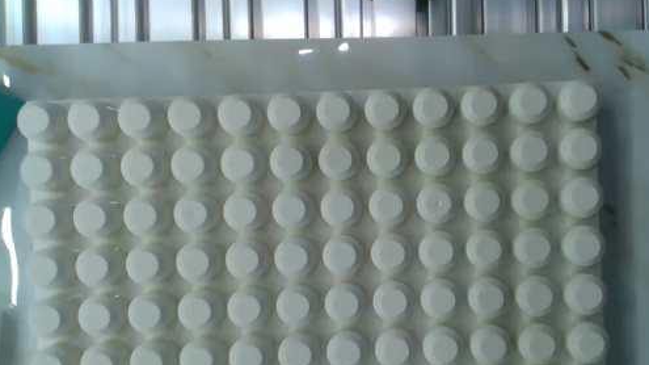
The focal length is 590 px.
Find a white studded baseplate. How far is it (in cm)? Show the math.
Location: (329, 244)
Edges: (33, 283), (599, 261)
Span in the image = sqrt((599 - 33)^2 + (283 - 261)^2) = 566 px
True span ≈ 36.7 cm
Distance from the camera = focal length * true span / span in the image = 590 * 36.7 / 566 = 38.3 cm
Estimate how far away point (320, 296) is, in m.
0.40
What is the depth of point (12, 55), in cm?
41.9
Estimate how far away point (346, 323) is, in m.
0.40
